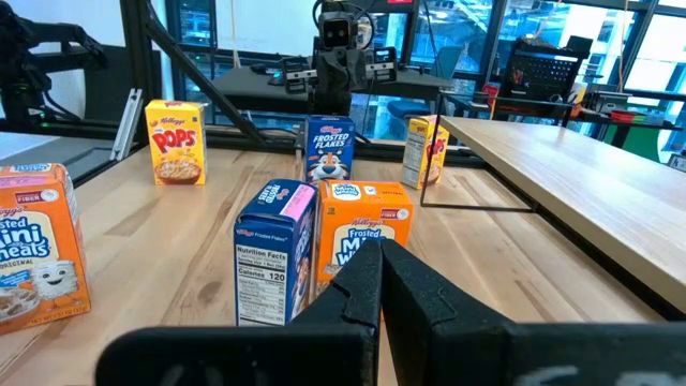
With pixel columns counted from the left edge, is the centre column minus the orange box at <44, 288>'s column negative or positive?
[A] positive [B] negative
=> [A] positive
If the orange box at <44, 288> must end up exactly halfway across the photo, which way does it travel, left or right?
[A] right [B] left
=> [A] right
